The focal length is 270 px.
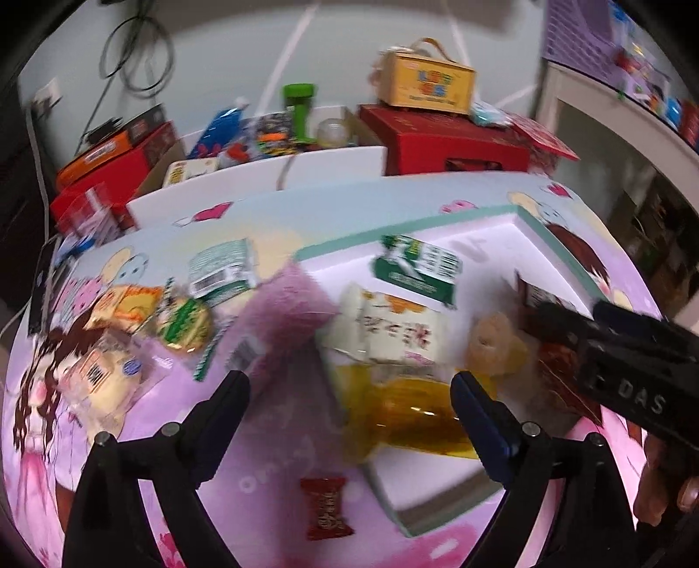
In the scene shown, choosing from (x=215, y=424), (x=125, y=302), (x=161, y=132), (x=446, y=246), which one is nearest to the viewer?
(x=215, y=424)

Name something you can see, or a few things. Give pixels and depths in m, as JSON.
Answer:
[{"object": "pink packet", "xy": [280, 315], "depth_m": 0.154}]

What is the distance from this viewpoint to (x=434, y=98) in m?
0.449

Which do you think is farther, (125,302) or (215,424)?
(125,302)

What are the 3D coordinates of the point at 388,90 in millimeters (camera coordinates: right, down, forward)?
(87, -460, 448)

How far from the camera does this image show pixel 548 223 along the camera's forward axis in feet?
0.967

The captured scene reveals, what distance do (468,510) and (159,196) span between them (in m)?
0.487

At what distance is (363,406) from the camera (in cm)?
14.1

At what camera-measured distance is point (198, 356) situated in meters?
0.190

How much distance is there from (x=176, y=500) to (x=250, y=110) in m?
0.690

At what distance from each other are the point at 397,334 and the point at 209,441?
0.470 ft

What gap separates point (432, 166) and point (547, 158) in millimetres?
404

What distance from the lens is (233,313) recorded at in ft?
0.729

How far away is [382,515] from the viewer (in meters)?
0.130

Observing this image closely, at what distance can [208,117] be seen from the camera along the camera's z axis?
463mm

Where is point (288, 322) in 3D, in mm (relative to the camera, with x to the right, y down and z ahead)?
(-35, 13, 154)

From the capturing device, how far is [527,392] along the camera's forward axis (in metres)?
0.172

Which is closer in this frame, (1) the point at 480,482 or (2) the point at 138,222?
(1) the point at 480,482
